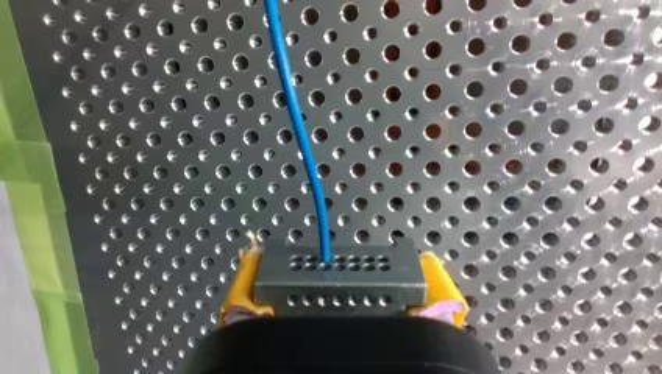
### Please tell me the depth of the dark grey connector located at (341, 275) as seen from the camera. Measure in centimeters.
11.4 centimeters.

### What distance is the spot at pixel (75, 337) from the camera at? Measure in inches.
13.6 inches.

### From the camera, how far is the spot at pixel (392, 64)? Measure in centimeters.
23.7 centimeters.

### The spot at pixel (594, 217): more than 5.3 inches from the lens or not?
Yes.

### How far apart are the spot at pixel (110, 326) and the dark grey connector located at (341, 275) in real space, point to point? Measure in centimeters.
28.1 centimeters.

